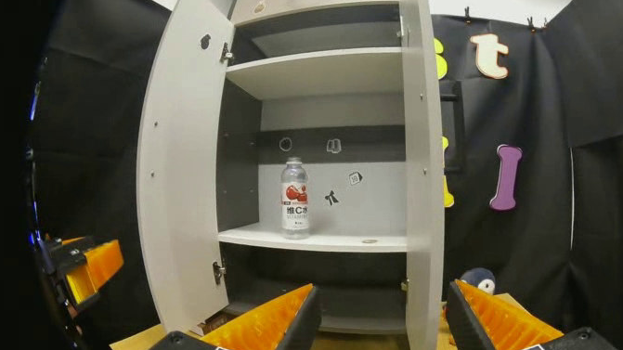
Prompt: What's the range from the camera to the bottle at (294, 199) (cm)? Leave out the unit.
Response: 60.6

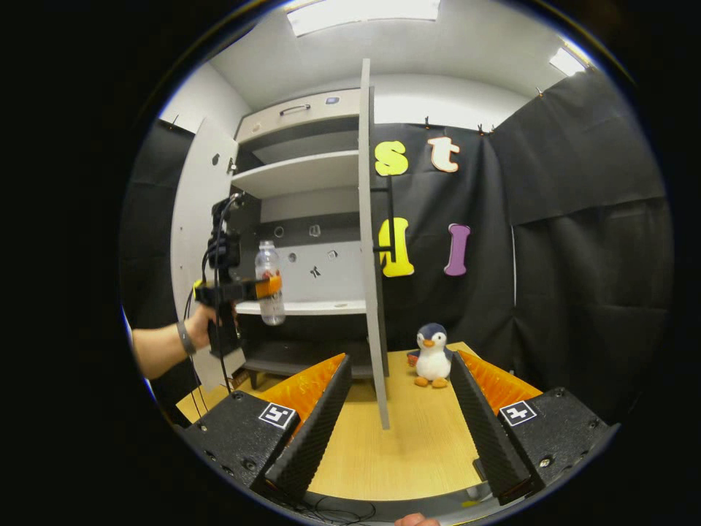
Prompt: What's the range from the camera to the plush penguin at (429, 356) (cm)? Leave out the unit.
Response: 58.1

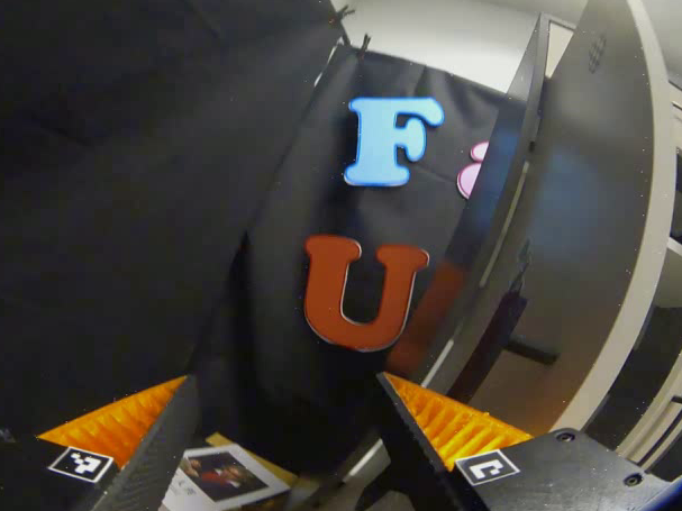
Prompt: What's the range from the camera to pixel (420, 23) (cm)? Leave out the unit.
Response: 158.7

